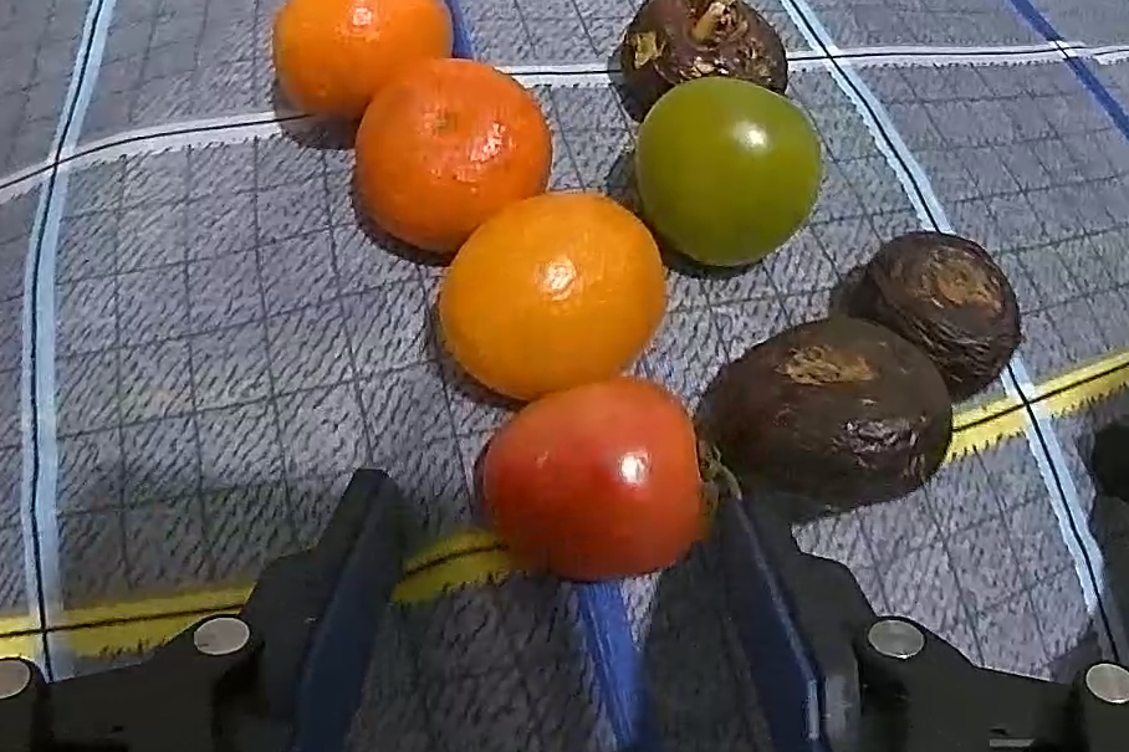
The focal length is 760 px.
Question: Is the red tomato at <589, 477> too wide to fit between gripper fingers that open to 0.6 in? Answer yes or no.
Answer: yes

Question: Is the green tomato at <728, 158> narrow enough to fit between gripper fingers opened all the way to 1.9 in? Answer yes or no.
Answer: yes

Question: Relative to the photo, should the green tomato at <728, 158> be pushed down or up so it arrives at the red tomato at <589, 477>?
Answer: down

